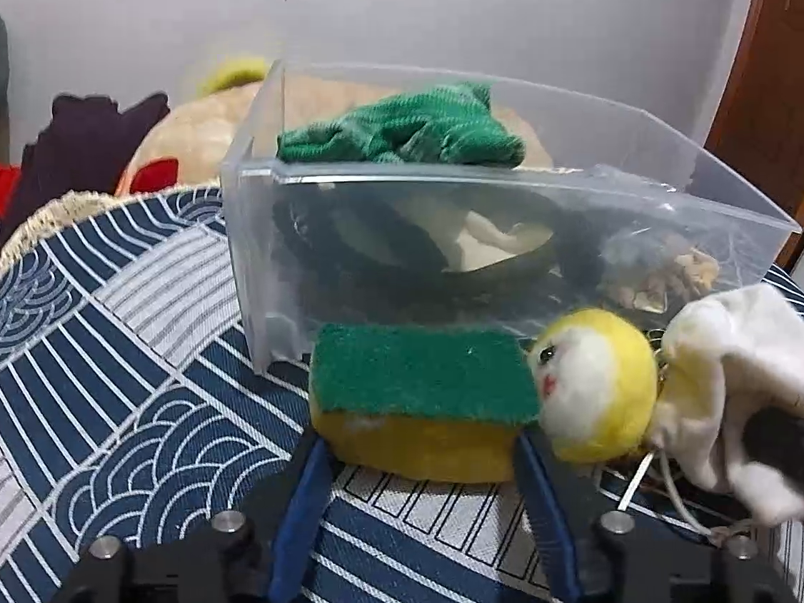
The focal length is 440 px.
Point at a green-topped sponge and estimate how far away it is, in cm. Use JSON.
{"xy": [414, 402], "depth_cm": 11.0}
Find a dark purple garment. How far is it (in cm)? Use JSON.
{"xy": [88, 140], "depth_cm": 45.4}
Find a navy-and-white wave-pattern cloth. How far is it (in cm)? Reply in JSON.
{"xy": [108, 405], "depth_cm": 12.7}
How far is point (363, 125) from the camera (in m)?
0.12
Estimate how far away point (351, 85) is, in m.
0.23
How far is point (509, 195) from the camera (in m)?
0.12
